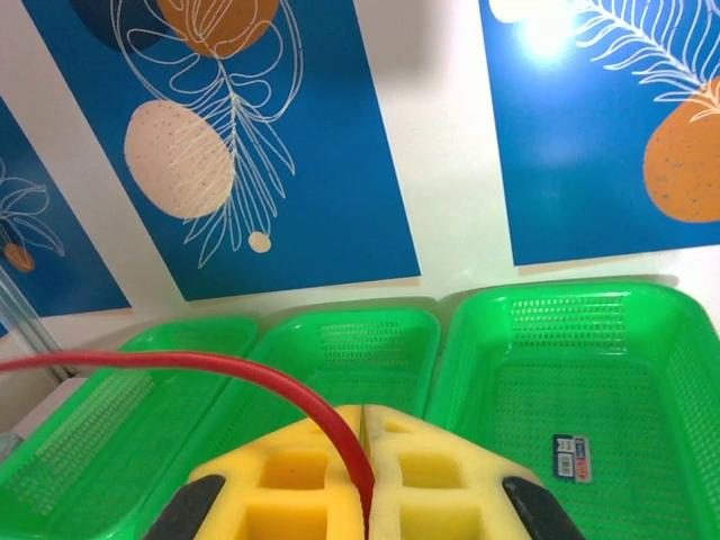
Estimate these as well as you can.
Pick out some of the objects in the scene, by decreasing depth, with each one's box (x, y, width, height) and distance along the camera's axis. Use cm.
1. metal pole: [0, 264, 76, 117], 87.4 cm
2. blue botanical poster: [0, 100, 128, 216], 78.4 cm
3. green plastic basket: [141, 308, 300, 220], 64.0 cm
4. green plastic basket: [0, 317, 258, 223], 63.2 cm
5. blue botanical poster: [24, 0, 396, 299], 57.6 cm
6. green plastic basket: [428, 282, 292, 258], 52.8 cm
7. blue botanical poster: [480, 0, 240, 264], 45.6 cm

